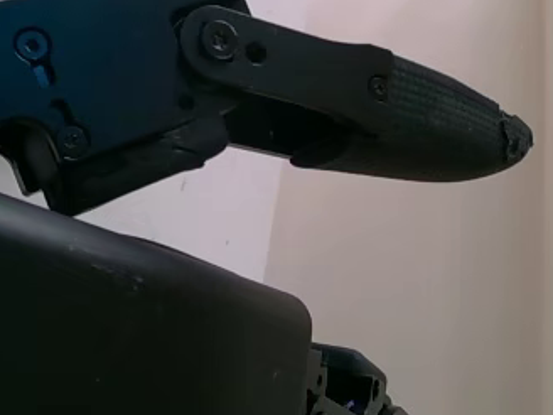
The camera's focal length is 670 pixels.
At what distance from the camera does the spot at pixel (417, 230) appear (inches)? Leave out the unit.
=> 28.5
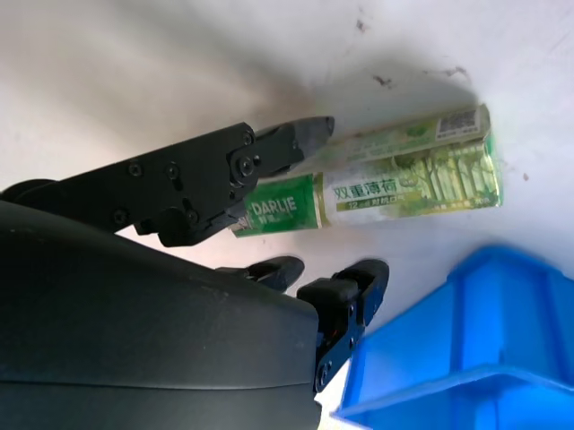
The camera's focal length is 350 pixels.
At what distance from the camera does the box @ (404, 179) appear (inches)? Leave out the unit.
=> 5.8
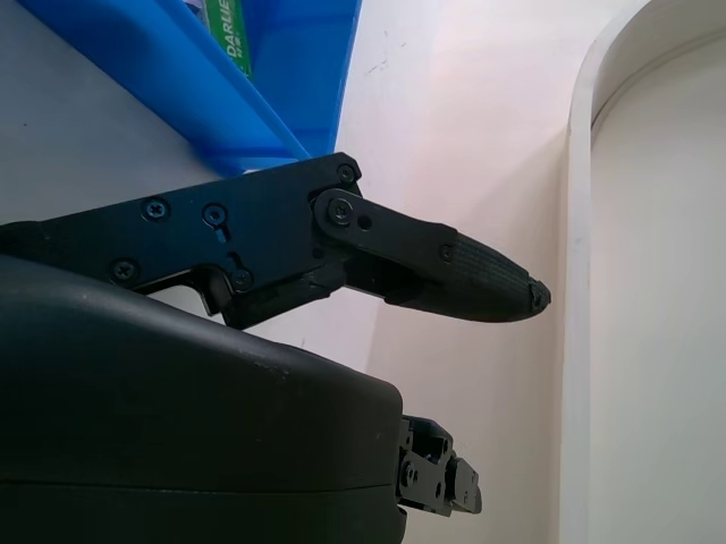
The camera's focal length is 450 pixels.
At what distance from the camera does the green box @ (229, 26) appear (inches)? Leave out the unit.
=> 10.4
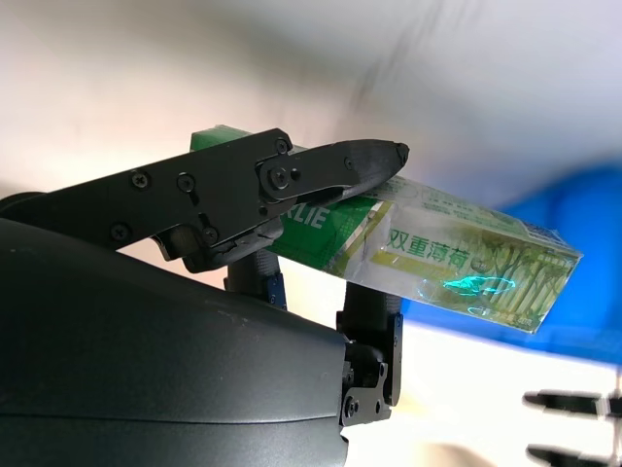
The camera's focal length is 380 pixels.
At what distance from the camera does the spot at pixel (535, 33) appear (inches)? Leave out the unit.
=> 4.9
